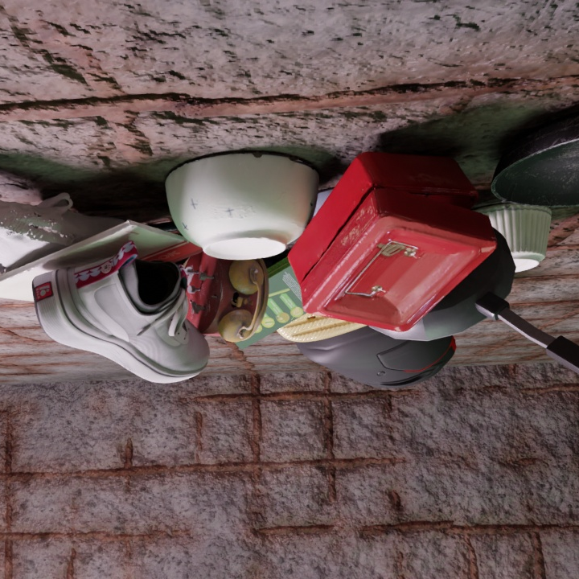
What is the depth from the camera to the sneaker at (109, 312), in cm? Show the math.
Edge pixels: (34, 307), (188, 307)
Physical size parallel to the image plane ≈ 16.5 cm
Size in the image = 188 - 34 = 154 px
Focal length ≈ 740 px
Distance from the camera = focal length · physical size / size in the image = 740 · 16.5 / 154 = 79.3 cm
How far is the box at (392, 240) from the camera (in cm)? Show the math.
Edge pixels: (290, 249), (495, 248)
Physical size parallel to the image plane ≈ 19.3 cm
Size in the image = √((495 - 290)² + (249 - 248)²) = 205 px
Distance from the camera = focal length · physical size / size in the image = 740 · 19.3 / 205 = 69.7 cm
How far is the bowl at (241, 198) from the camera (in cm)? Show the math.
Edge pixels: (165, 193), (318, 193)
Physical size parallel to the image plane ≈ 15.0 cm
Size in the image = 318 - 165 = 153 px
Distance from the camera = focal length · physical size / size in the image = 740 · 15.0 / 153 = 72.5 cm
